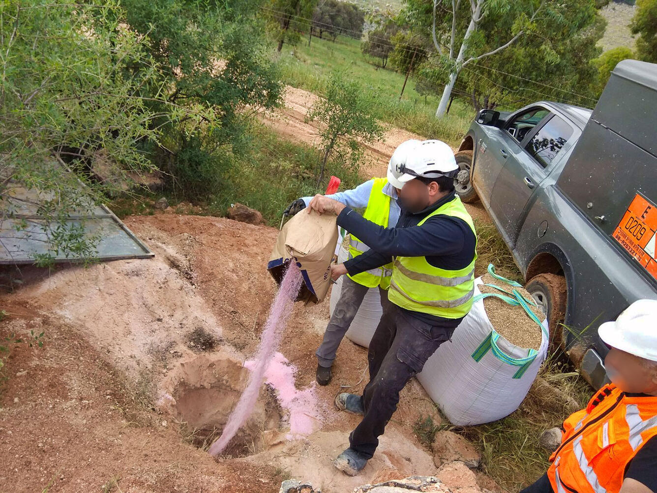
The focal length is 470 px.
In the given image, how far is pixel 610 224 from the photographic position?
365 cm

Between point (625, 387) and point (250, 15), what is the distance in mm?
5490

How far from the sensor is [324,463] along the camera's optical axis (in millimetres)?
2953

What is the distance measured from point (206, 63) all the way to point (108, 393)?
361 cm

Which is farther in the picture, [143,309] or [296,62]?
[296,62]

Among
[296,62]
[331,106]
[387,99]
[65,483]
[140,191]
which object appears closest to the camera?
[65,483]

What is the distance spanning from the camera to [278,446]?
3102mm

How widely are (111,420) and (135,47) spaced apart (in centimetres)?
230

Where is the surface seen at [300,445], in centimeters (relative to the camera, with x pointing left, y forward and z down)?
(18, 307, 130)

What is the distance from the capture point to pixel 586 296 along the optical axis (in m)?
3.61

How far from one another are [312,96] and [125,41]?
9.96 metres

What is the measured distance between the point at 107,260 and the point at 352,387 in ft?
7.18

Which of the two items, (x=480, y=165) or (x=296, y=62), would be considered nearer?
(x=480, y=165)

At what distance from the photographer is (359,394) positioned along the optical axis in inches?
139

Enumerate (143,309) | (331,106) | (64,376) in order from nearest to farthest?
(64,376) → (143,309) → (331,106)

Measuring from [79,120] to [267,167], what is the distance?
15.1 ft

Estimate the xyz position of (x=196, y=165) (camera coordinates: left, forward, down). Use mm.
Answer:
(1611, 5746, -991)

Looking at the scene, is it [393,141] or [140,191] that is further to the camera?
[393,141]

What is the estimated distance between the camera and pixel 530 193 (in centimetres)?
472

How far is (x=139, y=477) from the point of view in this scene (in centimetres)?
242

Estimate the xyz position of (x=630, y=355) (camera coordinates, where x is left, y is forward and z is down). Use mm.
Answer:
(-1096, 1702, 395)

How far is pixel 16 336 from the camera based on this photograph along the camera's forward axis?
291 centimetres

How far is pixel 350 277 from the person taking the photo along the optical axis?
10.6 ft
